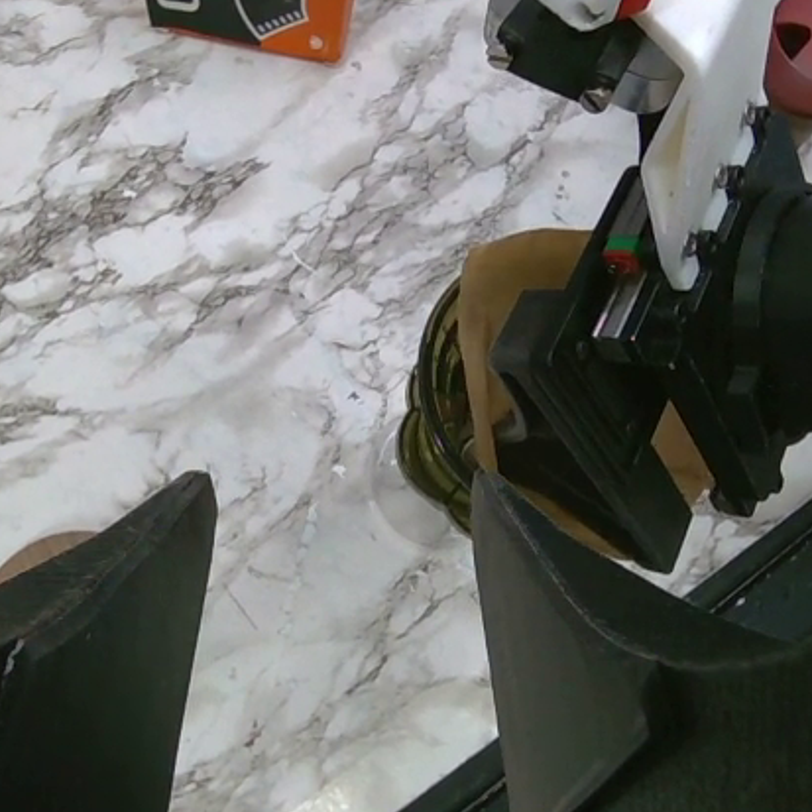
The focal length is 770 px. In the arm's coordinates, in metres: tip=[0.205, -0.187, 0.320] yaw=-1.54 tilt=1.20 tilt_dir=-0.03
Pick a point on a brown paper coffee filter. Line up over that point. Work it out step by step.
Brown paper coffee filter: at (510, 266)
Spot straight below the gripper: (292, 599)
Offset right in the picture ≈ 0.059 m
Offset up in the picture ≈ 0.087 m
Picture right, in the arm's axes = (cos(yaw), sin(yaw)) = (cos(-1.54), sin(-1.54)) = (0.031, -1.000)
Picture up, in the arm's axes = (-sin(yaw), cos(yaw)) = (1.000, 0.031)
Move = offset right · picture right + offset up · picture up = 0.059 · (0.031, -1.000) + 0.087 · (1.000, 0.031) = (0.089, -0.056) m
Goal = tip + move = (0.205, -0.187) + (0.089, -0.056) = (0.294, -0.243) m
Length of the move = √(0.089² + (-0.056)²) = 0.105 m
Lined up before the move (within 0.02 m)? 0.105 ≥ 0.02, so no
